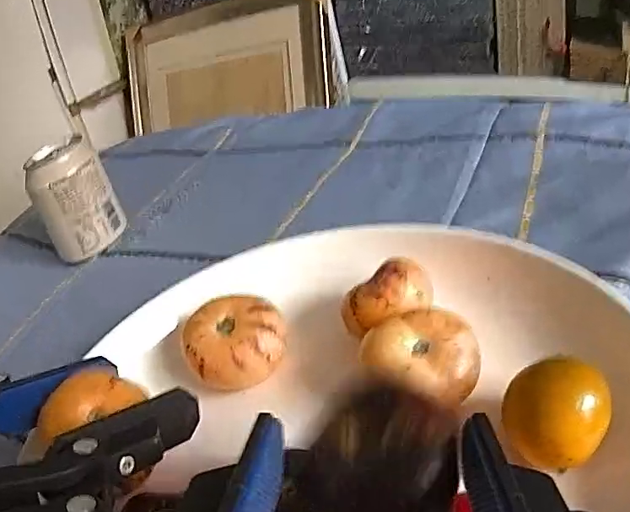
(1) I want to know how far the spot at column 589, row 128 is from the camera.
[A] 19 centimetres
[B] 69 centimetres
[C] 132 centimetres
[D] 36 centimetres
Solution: [D] 36 centimetres
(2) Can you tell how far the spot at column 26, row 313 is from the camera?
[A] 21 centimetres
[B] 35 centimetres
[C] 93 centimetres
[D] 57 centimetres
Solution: [B] 35 centimetres
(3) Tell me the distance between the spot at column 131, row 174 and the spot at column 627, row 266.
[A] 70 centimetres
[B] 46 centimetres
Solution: [B] 46 centimetres
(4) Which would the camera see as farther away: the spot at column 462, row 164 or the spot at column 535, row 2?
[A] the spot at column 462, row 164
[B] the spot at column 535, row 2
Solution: [B] the spot at column 535, row 2
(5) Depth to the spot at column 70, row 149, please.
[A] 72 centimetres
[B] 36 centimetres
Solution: [B] 36 centimetres
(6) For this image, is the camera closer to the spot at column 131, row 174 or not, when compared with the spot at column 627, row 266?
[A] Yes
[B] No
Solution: [B] No
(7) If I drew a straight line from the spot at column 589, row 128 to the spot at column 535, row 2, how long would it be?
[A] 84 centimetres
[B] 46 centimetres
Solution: [A] 84 centimetres
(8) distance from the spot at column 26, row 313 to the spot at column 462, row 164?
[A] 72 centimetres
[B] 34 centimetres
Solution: [B] 34 centimetres
